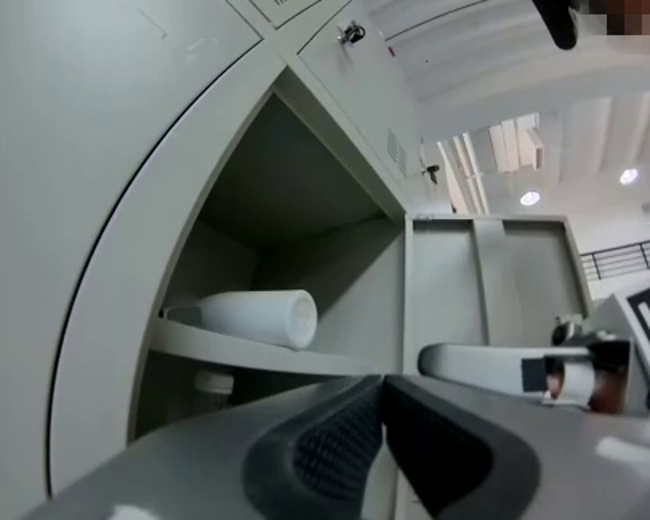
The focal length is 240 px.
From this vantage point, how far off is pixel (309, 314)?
roughly 0.229 m
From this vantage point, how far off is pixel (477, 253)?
roughly 0.277 m
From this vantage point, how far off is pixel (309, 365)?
roughly 0.221 m
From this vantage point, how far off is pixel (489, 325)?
roughly 0.236 m
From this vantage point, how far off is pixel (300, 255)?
roughly 0.494 m
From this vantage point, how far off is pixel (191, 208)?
roughly 0.112 m
